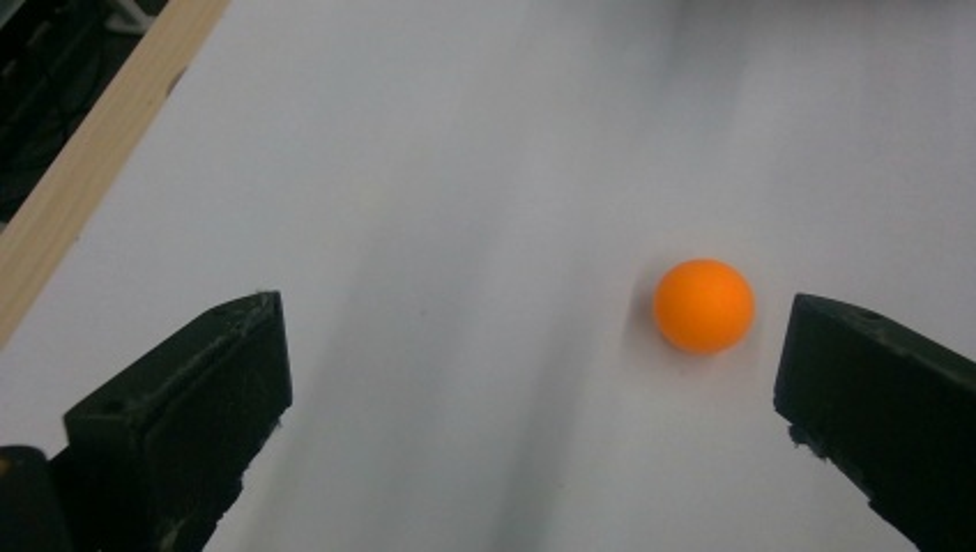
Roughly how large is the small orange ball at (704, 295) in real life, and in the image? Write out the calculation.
True size ~ 3.8 cm
Endpoints: (704, 261), (704, 353)
Size in pixels = 353 - 261 = 92 px
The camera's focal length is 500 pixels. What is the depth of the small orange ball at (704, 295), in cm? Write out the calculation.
Distance from the camera = focal length * true size / size in pixels = 500 * 3.8 / 92 = 20.7 cm
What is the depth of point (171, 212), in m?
0.322
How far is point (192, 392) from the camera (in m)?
0.061
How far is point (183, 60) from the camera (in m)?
0.409
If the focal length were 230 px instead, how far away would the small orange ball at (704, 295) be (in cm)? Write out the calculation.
Distance from the camera = focal length * true size / size in pixels = 230 * 3.8 / 92 = 9.5 cm
